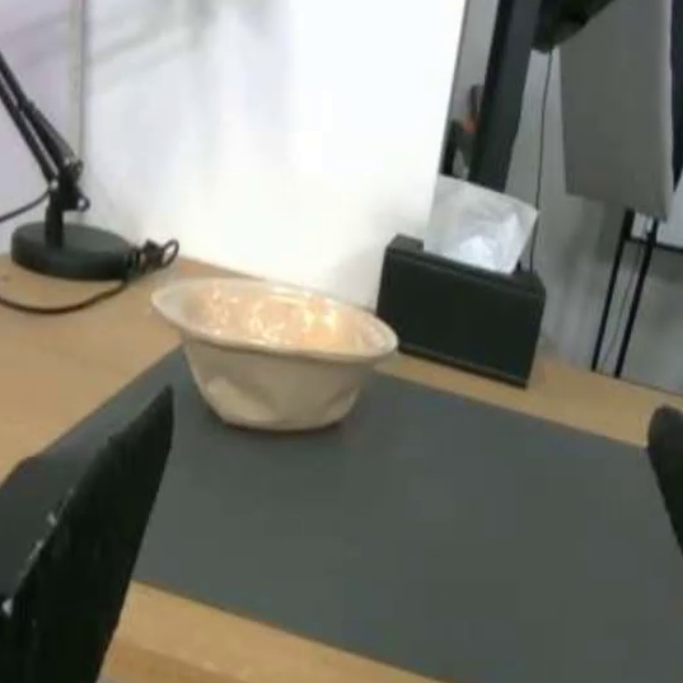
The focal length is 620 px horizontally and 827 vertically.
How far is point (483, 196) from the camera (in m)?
0.77
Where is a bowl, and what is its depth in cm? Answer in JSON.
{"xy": [275, 366], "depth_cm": 48.3}
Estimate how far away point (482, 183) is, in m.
1.00
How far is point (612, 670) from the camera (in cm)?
36.9
